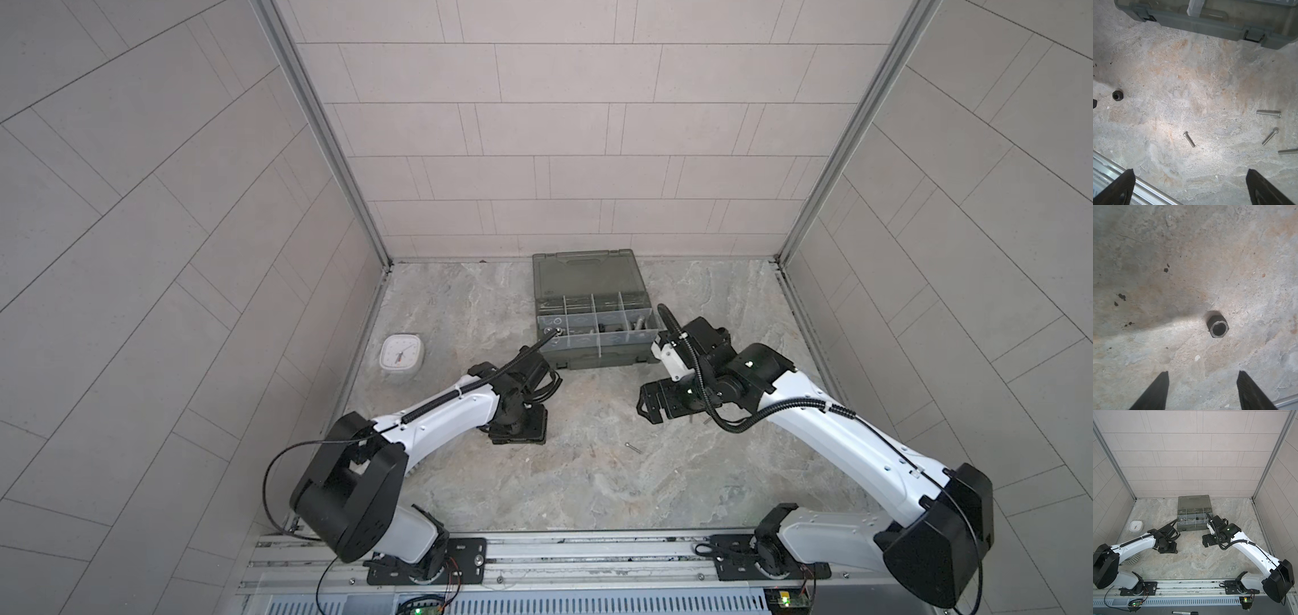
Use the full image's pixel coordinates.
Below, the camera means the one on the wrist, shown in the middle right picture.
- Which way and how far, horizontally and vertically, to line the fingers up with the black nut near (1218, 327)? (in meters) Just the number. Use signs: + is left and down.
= [-0.016, -0.010]
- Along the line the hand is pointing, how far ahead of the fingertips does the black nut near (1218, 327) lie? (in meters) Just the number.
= 0.047
